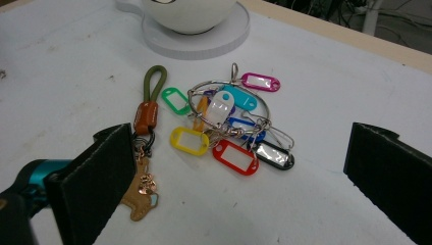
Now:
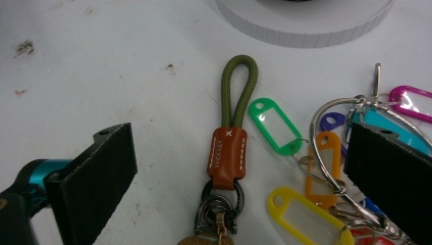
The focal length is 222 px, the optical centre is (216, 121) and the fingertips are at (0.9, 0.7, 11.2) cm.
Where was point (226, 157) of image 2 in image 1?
[144, 116]
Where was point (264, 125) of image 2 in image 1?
[170, 101]
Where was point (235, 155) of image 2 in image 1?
[149, 115]
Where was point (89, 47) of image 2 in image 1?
[51, 70]
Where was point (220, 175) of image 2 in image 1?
[140, 126]
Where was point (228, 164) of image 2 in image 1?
[145, 120]
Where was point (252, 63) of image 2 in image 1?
[163, 69]
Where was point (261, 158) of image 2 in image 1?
[168, 119]
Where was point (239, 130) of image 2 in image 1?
[153, 102]
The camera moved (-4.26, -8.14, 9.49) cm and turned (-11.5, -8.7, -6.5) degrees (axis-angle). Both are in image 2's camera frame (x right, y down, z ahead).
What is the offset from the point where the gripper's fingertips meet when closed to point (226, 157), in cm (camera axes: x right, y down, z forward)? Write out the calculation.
Same point in image 1: (144, 116)
Lens distortion: small
Without the rotation = (144, 116) rotated by (11.5, 8.7, 6.5) degrees = (182, 65)
Parallax in y = 65 - 157 = -92 px
Pixels from centre = 65 - 121 = -56 px
Depth = (focal length * move down - pixels from centre * move ahead) / parallax = (222 * (-8.14) - (-56) * 9.49) / (-92) = (-1807.08 - (-531.44)) / (-92) = -1275.64 / (-92) = 13.9 cm
Right of the camera = (x - centre x) * depth / focal length = (226 - 216) * 13.9 / 222 = 0.6 cm
Down from the camera = (y - centre y) * depth / focal length = (157 - 121) * 13.9 / 222 = 2.3 cm
From the fingertips = (right, down, depth) - fingertips = (0.6, 2.3, 13.9) - (0.9, 0.7, 11.2) = (-0.3, 1.6, 2.7) cm
Between the fingers? no
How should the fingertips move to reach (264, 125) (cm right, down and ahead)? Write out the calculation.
Same point in image 1: (170, 101)
Lens distortion: small
Without the rotation = (170, 101) rotated by (11.5, 8.7, 6.5) degrees = (208, 52)
Parallax in y = 52 - 125 = -73 px
Pixels from centre = 52 - 121 = -69 px
Depth = (focal length * move down - pixels from centre * move ahead) / parallax = (222 * (-8.14) - (-69) * 9.49) / (-73) = (-1807.08 - (-654.81)) / (-73) = -1152.27 / (-73) = 15.8 cm
Right of the camera = (x - centre x) * depth / focal length = (264 - 216) * 15.8 / 222 = 3.4 cm
Down from the camera = (y - centre y) * depth / focal length = (125 - 121) * 15.8 / 222 = 0.3 cm
From the fingertips = (right, down, depth) - fingertips = (3.4, 0.3, 15.8) - (0.9, 0.7, 11.2) = (2.5, -0.4, 4.6) cm
Between the fingers? no
